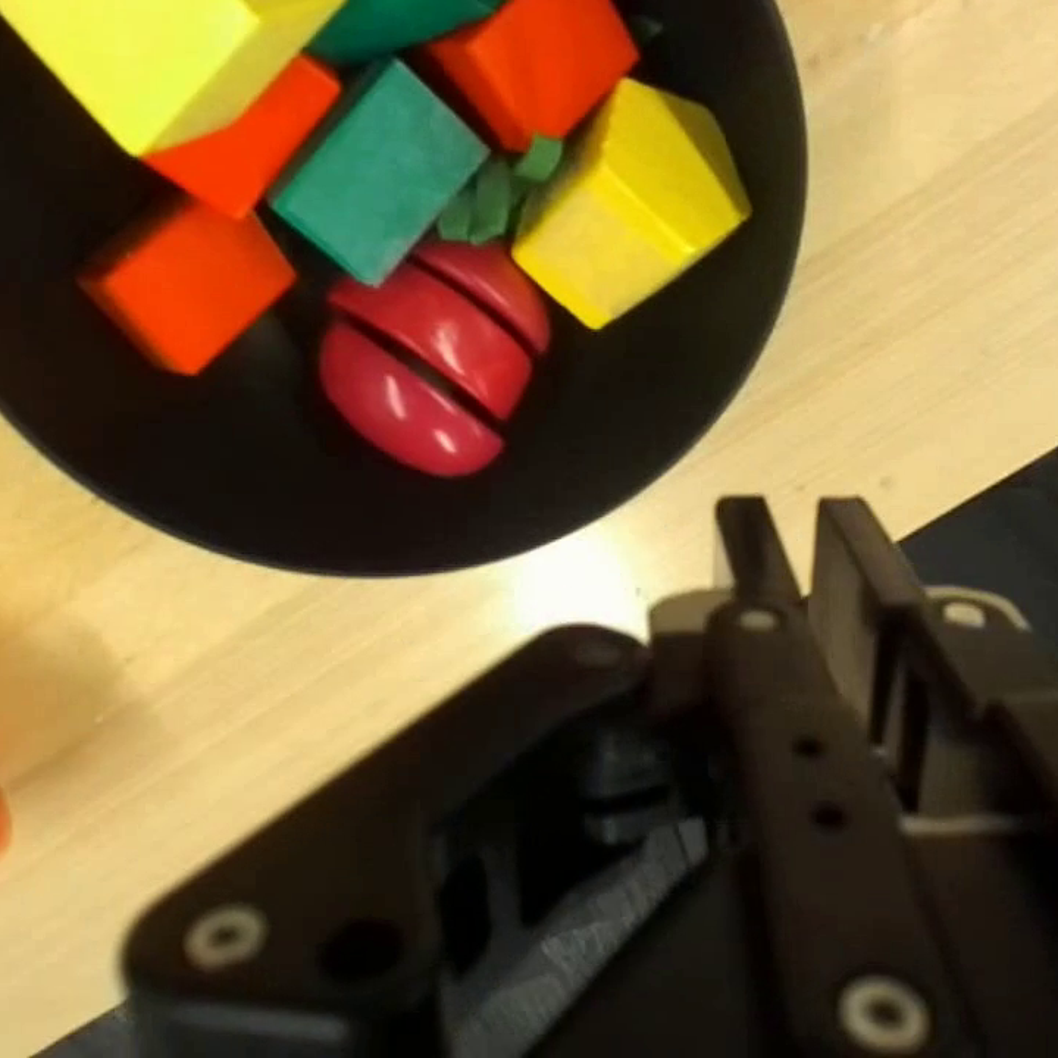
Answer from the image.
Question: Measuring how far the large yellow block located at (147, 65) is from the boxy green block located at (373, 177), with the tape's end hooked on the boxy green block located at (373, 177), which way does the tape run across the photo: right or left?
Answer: Left.

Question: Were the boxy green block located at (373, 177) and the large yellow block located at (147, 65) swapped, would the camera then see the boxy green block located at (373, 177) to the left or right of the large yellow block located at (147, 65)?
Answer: Left.

